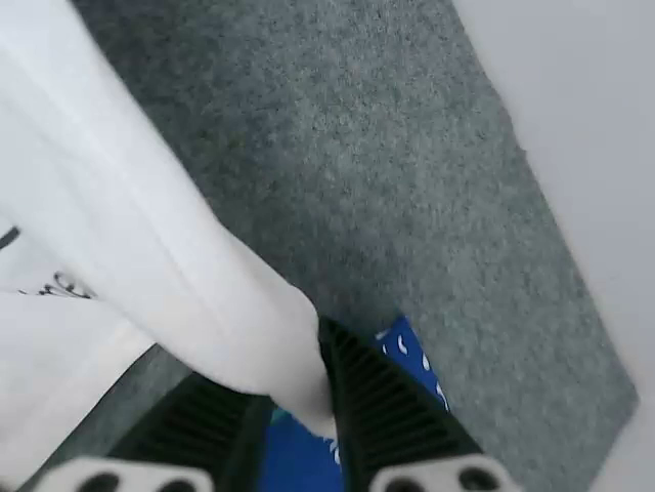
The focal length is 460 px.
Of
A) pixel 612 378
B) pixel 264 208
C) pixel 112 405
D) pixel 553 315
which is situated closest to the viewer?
pixel 112 405

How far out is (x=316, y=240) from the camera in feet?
1.03

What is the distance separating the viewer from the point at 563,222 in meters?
0.46

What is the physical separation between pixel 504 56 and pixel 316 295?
257 millimetres

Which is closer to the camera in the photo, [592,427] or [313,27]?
[313,27]

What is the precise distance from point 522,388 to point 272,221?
0.981 ft

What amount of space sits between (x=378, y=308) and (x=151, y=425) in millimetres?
268

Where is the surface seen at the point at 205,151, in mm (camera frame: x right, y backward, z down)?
(-78, -273, -56)

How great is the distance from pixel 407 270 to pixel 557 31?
215 millimetres

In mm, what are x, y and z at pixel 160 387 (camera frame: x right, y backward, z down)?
(-102, -265, 81)

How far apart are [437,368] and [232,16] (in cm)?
29.5

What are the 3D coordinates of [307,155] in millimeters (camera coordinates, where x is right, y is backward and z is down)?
(-20, -308, -61)

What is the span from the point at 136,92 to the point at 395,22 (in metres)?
0.19

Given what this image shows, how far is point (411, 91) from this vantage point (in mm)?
352

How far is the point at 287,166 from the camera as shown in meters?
0.30

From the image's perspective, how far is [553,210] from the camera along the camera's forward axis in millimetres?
456

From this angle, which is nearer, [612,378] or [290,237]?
[290,237]

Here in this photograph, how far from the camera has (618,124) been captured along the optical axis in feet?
1.21

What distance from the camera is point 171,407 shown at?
90 mm

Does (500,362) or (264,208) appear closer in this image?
(264,208)

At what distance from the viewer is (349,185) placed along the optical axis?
1.070ft

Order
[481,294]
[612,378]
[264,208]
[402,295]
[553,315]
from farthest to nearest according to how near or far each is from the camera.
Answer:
[612,378] > [553,315] > [481,294] > [402,295] > [264,208]

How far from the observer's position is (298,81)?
30.2cm
